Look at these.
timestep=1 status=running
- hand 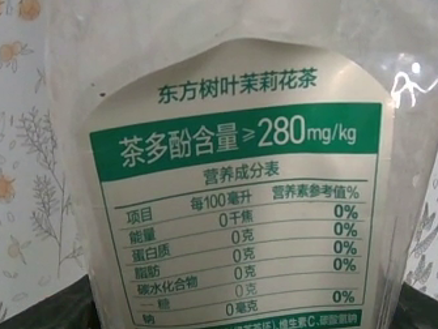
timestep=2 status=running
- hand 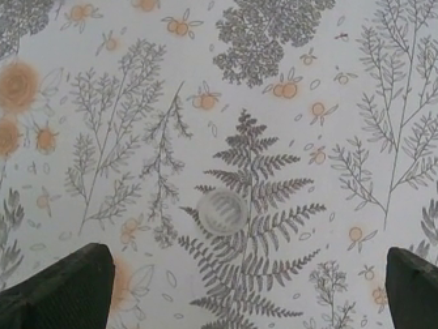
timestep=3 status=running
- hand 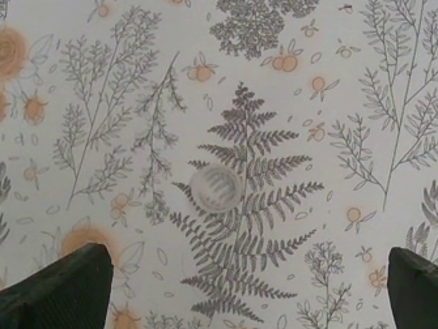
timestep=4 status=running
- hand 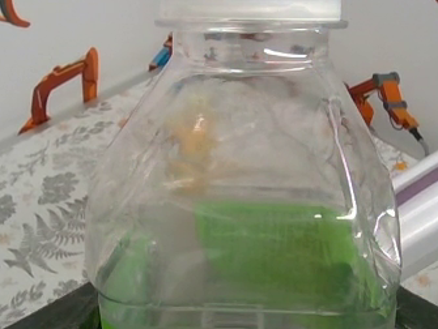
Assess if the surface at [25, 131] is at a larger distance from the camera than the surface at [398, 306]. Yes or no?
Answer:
yes
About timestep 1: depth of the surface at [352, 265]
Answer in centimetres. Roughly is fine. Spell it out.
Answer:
eight centimetres
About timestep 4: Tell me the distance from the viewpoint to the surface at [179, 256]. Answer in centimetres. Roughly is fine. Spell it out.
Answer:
eight centimetres
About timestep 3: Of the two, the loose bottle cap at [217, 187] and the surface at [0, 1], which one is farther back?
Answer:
the surface at [0, 1]
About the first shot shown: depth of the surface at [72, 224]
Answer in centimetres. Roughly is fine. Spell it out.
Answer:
thirty-eight centimetres
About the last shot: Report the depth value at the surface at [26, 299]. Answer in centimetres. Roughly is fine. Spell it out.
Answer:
sixty-three centimetres
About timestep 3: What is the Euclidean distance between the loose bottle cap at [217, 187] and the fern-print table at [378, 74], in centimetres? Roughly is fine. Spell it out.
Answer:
thirteen centimetres
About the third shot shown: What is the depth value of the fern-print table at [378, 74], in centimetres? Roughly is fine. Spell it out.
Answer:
thirty-three centimetres
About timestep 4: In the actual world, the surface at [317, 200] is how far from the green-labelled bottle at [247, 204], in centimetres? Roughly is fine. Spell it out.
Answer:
one centimetre
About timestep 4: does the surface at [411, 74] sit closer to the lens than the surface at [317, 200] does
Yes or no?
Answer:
no
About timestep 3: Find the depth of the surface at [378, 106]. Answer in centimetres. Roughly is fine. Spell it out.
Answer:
thirty-three centimetres
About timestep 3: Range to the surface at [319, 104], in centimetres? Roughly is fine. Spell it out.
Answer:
thirty-four centimetres
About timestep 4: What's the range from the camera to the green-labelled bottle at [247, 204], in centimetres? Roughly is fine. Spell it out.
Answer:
eight centimetres
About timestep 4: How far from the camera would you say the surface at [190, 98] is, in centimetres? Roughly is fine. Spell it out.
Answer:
nine centimetres
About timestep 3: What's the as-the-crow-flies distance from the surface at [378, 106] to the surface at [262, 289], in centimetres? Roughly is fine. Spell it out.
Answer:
fourteen centimetres
